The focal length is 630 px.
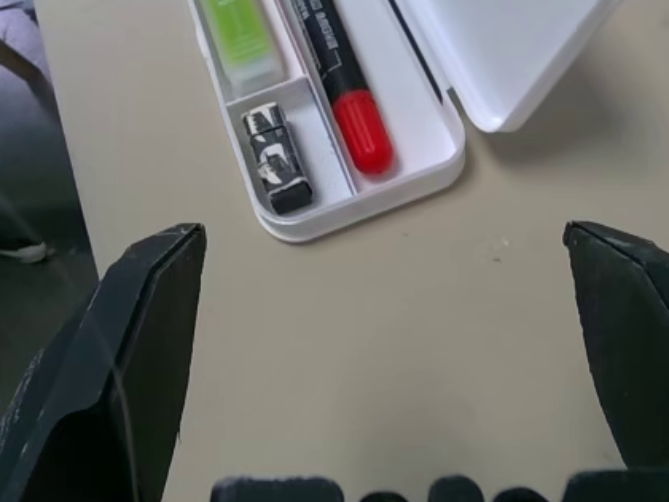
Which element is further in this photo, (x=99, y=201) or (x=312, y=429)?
(x=99, y=201)

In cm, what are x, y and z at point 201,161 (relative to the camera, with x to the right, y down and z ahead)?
(-5.5, -3.7, 26.0)

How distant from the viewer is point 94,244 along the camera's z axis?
25.2 cm

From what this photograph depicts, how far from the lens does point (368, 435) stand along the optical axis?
0.698 ft

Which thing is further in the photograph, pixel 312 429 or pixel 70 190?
pixel 70 190

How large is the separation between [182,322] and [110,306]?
0.062 ft

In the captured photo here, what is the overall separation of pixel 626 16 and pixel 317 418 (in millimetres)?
207

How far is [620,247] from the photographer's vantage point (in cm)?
10.1

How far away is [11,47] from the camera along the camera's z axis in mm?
1245

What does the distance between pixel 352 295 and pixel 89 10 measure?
0.639ft

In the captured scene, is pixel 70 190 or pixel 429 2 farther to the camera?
pixel 70 190

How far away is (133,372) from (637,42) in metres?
0.248

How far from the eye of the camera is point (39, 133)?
0.473 meters

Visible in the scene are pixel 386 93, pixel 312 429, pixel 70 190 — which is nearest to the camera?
pixel 312 429

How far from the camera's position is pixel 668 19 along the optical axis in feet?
0.835

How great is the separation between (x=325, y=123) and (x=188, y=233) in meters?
0.145

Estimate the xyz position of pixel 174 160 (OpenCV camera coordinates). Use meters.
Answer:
(-0.067, -0.038, 0.262)

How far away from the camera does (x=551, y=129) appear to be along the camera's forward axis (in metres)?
0.245

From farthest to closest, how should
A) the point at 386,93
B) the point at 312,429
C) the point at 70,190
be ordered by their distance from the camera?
the point at 70,190
the point at 386,93
the point at 312,429

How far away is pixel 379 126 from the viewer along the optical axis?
0.243 meters

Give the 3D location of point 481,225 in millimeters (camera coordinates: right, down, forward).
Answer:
(55, -10, 235)

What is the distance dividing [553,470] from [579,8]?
143 millimetres

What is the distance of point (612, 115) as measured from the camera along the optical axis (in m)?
0.243
